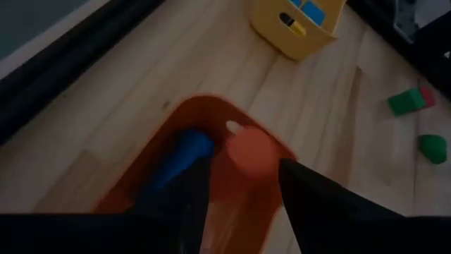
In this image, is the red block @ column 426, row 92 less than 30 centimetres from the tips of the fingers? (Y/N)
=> N
